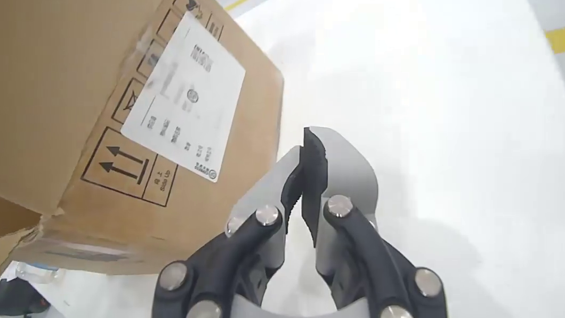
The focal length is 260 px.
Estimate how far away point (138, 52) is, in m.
0.160
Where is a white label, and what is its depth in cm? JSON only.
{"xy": [181, 115], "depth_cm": 18.2}
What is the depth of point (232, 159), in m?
0.217
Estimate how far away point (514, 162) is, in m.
0.145
